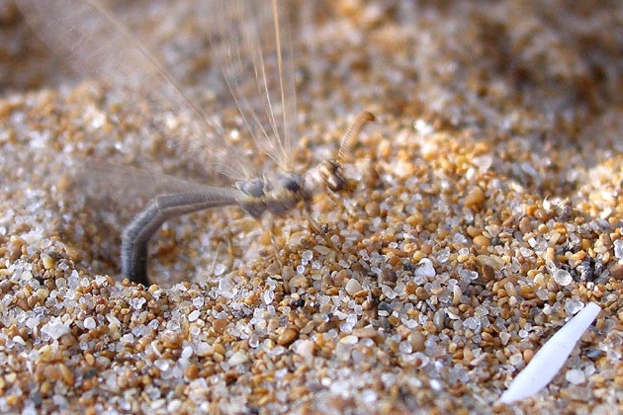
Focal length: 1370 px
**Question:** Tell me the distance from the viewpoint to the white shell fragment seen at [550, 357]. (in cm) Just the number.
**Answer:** 10.6

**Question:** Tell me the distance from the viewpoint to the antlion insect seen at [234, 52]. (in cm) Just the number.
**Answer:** 12.9

